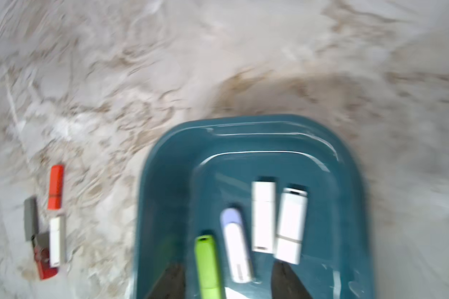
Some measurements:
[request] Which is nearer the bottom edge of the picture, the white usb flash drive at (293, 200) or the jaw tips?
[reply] The jaw tips
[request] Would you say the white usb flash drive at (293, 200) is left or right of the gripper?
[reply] Right
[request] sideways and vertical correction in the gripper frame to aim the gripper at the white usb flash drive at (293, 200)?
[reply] Right: 52 mm / down: 47 mm
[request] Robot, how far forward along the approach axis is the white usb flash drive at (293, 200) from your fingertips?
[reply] 97 mm
